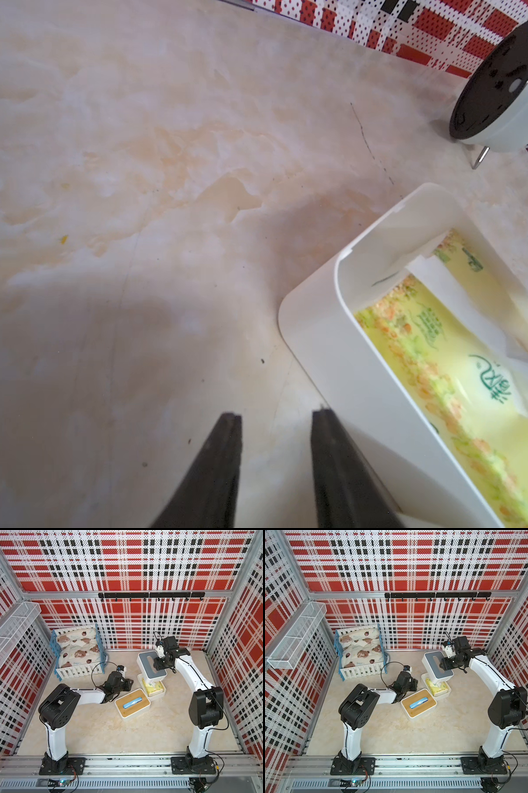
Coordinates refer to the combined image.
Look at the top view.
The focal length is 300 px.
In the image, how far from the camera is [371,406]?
13.5cm

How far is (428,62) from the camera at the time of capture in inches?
17.80

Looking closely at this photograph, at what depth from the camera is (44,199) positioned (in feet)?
0.48

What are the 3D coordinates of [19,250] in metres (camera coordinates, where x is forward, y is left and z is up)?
(0.136, 0.109, 0.006)

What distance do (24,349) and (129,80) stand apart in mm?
162

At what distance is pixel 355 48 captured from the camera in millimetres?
345

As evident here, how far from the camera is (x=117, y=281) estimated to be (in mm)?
146

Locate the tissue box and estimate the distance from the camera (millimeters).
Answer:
[323, 328], 137 millimeters

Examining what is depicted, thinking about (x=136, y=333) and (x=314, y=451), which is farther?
(x=136, y=333)

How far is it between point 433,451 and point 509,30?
61.0 cm

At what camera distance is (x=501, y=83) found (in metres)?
0.30

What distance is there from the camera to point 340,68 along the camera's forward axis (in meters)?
0.31

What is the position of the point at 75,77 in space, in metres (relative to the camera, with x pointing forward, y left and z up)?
(0.181, 0.113, 0.105)

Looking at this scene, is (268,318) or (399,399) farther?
(268,318)

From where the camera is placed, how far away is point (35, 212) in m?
0.14

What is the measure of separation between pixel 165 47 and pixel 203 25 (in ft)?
0.17

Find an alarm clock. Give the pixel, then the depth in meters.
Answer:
(506, 82), 0.295 meters

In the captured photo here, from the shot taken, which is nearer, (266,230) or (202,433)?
(202,433)

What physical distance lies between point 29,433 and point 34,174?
0.363ft

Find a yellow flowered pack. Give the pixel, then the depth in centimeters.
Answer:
[455, 366], 14.8 centimeters
